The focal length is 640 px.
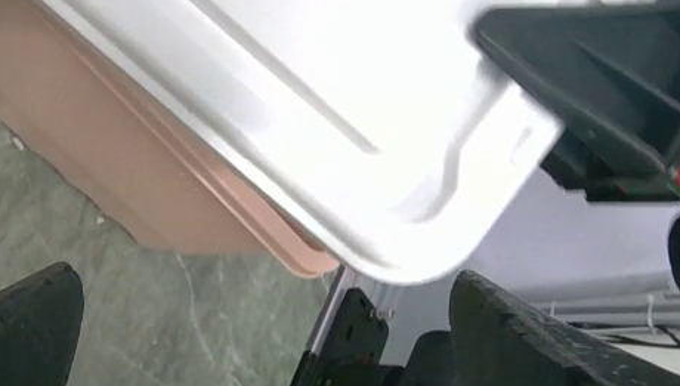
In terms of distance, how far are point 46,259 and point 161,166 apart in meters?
0.122

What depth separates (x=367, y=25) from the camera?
217 mm

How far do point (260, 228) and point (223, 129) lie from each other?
10.5 cm

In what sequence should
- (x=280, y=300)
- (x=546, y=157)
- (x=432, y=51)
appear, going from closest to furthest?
(x=432, y=51) → (x=546, y=157) → (x=280, y=300)

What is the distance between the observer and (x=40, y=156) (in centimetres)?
36.1

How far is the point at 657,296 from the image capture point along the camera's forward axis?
726mm

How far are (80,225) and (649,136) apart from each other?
1.002 ft

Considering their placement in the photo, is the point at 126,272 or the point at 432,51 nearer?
the point at 432,51

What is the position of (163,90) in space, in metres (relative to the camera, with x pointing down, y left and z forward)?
(-0.032, 0.056, 0.198)

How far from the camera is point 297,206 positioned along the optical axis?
0.689ft

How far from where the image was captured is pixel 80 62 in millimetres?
243

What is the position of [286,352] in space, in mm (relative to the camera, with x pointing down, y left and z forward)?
(128, 44, 508)

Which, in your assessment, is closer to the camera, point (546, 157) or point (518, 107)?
point (518, 107)

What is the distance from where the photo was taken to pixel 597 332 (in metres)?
0.758

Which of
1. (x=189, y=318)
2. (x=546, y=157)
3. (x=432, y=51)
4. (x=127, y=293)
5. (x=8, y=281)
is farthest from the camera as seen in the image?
(x=189, y=318)

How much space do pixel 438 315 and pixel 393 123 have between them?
1.714ft

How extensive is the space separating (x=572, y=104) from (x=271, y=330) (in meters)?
0.335

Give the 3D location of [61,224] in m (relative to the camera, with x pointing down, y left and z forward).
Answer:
(0.019, 0.166, 0.367)

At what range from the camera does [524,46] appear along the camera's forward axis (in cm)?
22.1

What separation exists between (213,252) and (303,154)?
0.172 m

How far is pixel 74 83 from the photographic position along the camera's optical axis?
258mm

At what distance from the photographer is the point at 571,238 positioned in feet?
2.421

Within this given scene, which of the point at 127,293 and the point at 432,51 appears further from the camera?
the point at 127,293
